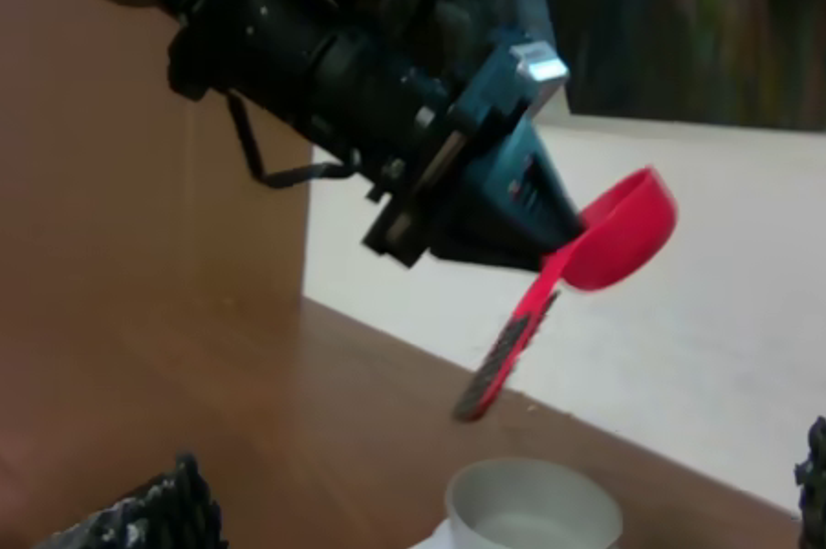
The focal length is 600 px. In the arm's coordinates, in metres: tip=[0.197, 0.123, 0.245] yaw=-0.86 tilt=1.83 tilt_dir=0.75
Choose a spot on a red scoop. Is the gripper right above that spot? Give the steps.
Red scoop: pixel (630, 218)
Going straight down, the gripper lands: below the image
Offset right in the image ≈ 0.050 m
Offset up in the image ≈ 0.160 m
Image right, in the arm's axes = (cos(yaw), sin(yaw)) = (cos(-0.86), sin(-0.86)) = (0.652, -0.758)
Image up, in the arm's axes = (-sin(yaw), cos(yaw)) = (0.758, 0.652)
Move = offset right × image right + offset up × image up = 0.050 × (0.652, -0.758) + 0.160 × (0.758, 0.652) = (0.154, 0.066) m
New position = tip + move = (0.197, 0.123) + (0.154, 0.066) = (0.351, 0.189) m
Length of the move = √(0.154² + 0.066²) = 0.168 m
Lined up (within 0.02 m)? 0.168 ≥ 0.02, so no
